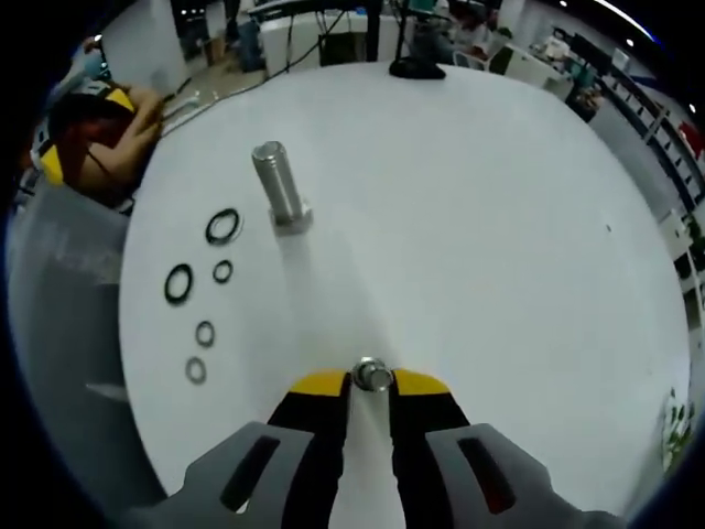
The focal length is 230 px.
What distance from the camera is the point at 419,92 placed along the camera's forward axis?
27.0cm

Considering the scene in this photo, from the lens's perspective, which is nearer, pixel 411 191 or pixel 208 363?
pixel 208 363

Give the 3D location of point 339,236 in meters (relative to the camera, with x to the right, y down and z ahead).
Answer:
(-0.014, -0.023, 0.162)

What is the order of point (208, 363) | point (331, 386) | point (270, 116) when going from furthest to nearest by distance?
point (270, 116) > point (208, 363) > point (331, 386)

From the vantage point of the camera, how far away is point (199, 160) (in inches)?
8.10

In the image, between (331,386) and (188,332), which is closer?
(331,386)

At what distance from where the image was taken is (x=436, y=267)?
0.154 m

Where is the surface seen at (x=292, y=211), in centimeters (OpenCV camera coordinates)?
(-4.4, -3.9, 14.7)

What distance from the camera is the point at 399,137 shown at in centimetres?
21.2

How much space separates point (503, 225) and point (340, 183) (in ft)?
0.470

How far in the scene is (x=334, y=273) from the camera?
15.1 centimetres

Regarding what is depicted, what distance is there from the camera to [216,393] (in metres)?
0.116

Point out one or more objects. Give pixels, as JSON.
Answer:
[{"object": "small bolt", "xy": [372, 374]}]

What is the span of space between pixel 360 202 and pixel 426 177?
66 millimetres

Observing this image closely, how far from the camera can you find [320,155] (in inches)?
7.79

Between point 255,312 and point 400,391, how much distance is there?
0.103 metres

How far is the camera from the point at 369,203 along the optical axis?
0.175m

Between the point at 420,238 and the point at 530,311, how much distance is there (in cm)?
10.3
